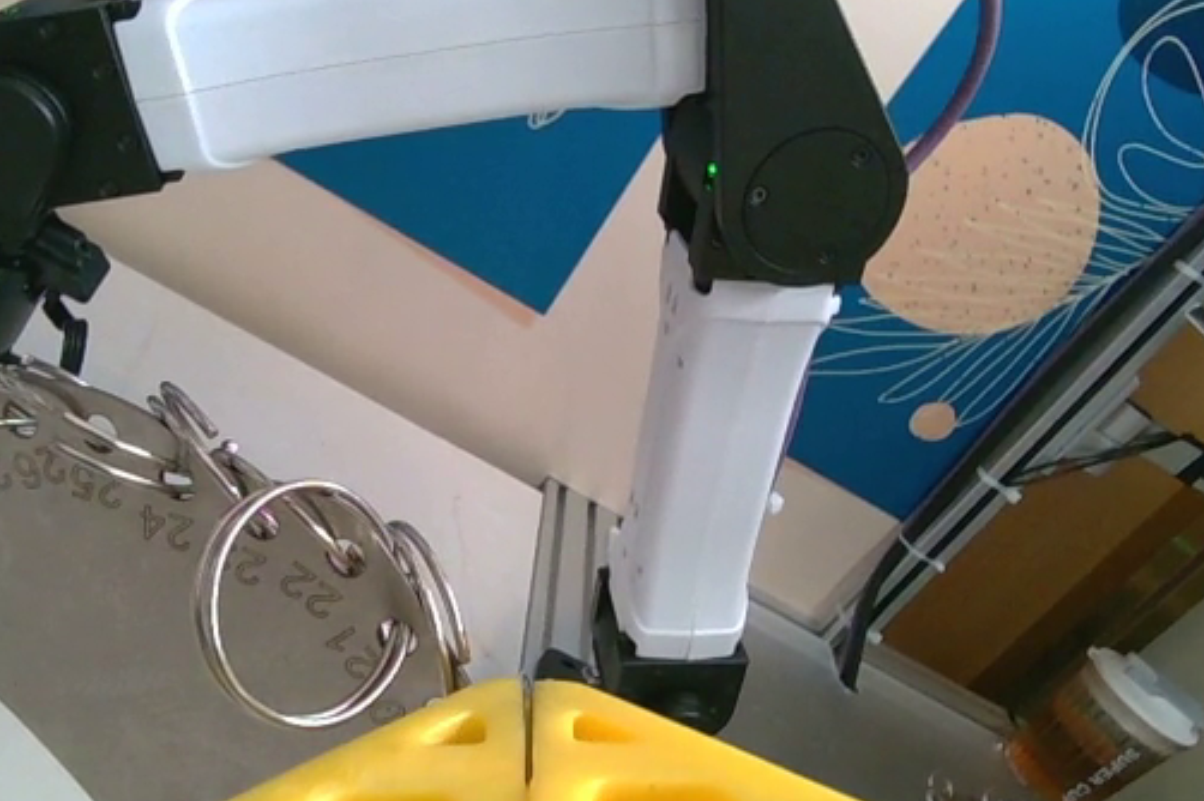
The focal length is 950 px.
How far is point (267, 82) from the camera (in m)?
0.294
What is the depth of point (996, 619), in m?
1.082
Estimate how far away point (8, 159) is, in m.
0.280
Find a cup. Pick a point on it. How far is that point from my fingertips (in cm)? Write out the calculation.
Where the fingertips would meet: pixel (532, 731), depth ≈ 9.4 cm
Cup: pixel (1116, 718), depth ≈ 75.7 cm
Ahead = object depth − fingertip depth = 75.7 − 9.4 = 66.3 cm
Right of the fingertips ≈ 48.4 cm
Down from the fingertips ≈ 24.0 cm
Straight-line distance = √(ahead² + right² + down²) = √(66.3² + 48.4² + 24.0²) = 85.5 cm
